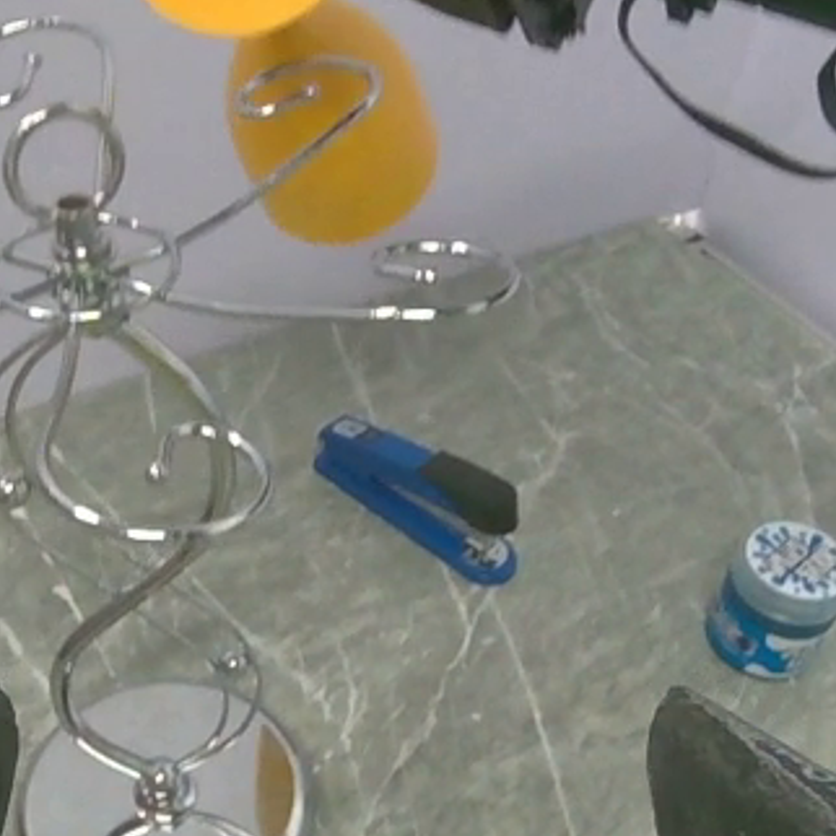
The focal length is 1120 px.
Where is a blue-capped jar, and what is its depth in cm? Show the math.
Position in the image: (787, 582)
Opposite edges: (743, 670), (814, 529)
Size in the image = √((814 - 743)² + (670 - 529)²) = 158 px
Actual size ≈ 8.9 cm
Distance = focal length × actual size / size in the image = 1120 × 8.9 / 158 = 63.1 cm
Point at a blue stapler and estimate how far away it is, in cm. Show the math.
Position in the image: (429, 491)
Opposite edges: (334, 422), (516, 550)
Size in the image = √((516 - 334)² + (550 - 422)²) = 223 px
Actual size ≈ 14.1 cm
Distance = focal length × actual size / size in the image = 1120 × 14.1 / 223 = 70.8 cm
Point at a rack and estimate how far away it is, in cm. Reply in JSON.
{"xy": [162, 806], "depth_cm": 54.0}
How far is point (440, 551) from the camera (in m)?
0.689
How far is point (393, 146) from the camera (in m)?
0.435
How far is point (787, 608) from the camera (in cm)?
60.0
